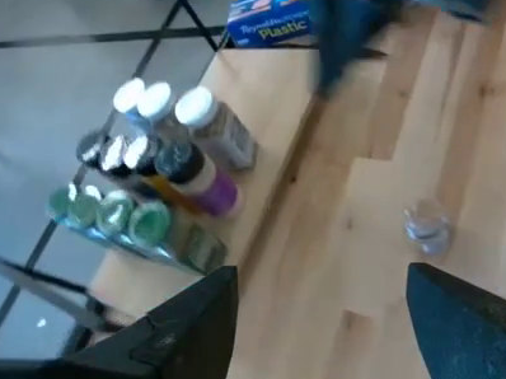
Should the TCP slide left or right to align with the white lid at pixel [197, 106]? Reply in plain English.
Horizontally, the white lid at pixel [197, 106] is offset from the gripper to the left.
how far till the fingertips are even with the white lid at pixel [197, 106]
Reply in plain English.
In the gripper's forward direction, the gap from the tips to the white lid at pixel [197, 106] measures 0.338 m.
